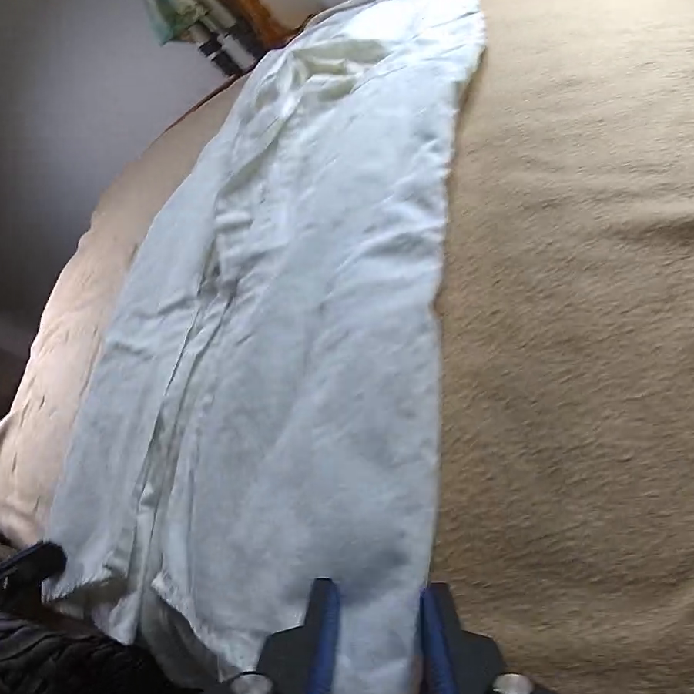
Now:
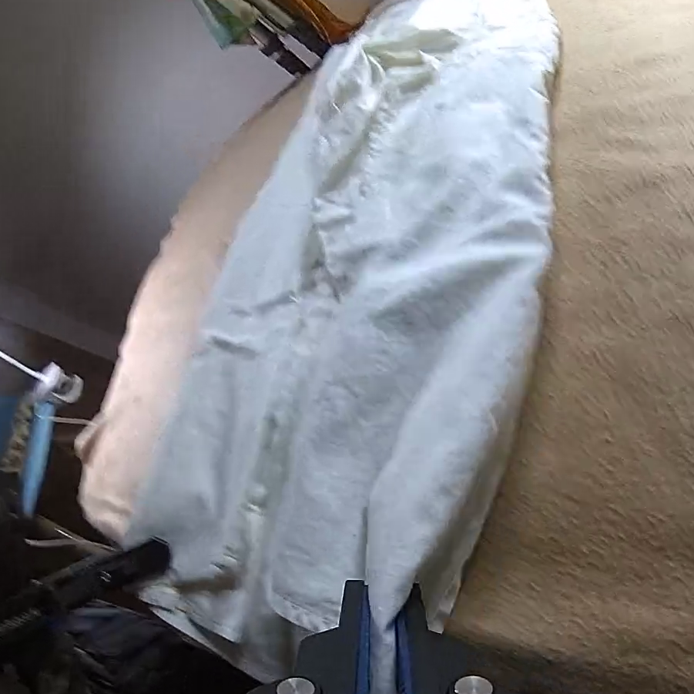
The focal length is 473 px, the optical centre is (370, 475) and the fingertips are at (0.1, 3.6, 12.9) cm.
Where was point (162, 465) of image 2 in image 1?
[64, 469]
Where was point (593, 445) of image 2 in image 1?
[465, 461]
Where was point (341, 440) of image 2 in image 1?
[222, 452]
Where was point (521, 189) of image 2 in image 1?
[416, 203]
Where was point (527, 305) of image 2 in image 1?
[411, 319]
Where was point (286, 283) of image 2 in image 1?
[187, 288]
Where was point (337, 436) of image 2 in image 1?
[218, 447]
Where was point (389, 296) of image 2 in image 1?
[276, 304]
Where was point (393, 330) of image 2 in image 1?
[276, 338]
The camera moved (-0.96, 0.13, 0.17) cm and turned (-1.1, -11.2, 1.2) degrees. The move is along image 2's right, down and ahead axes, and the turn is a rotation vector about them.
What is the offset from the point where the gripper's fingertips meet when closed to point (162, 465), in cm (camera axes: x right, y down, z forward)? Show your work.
Same point in image 1: (64, 469)
Lens distortion: too large to triangulate
Depth by eye ≈ 26.0 cm
Right of the camera ≈ -12.3 cm
Down from the camera ≈ -0.6 cm
Offset = (right, down, depth) - fingertips = (-12.3, -0.6, 26.0) - (0.1, 3.6, 12.9) = (-12.4, -4.2, 13.1) cm
Between the fingers? no
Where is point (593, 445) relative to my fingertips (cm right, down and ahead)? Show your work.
Same point in image 1: (465, 461)
Lens distortion: too large to triangulate
Depth by eye ≈ 11.6 cm
Right of the camera ≈ 5.9 cm
Down from the camera ≈ -0.8 cm
Offset = (right, down, depth) - fingertips = (5.9, -0.8, 11.6) - (0.1, 3.6, 12.9) = (5.8, -4.4, -1.3) cm
Between the fingers? no
